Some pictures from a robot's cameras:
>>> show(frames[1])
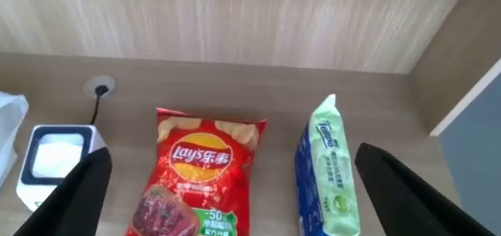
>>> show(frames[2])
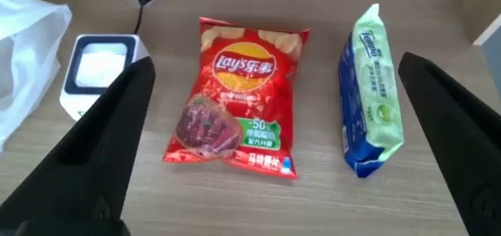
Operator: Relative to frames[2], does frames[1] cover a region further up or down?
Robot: up
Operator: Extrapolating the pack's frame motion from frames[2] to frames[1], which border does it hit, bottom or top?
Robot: bottom
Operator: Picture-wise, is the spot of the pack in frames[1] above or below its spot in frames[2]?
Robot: below
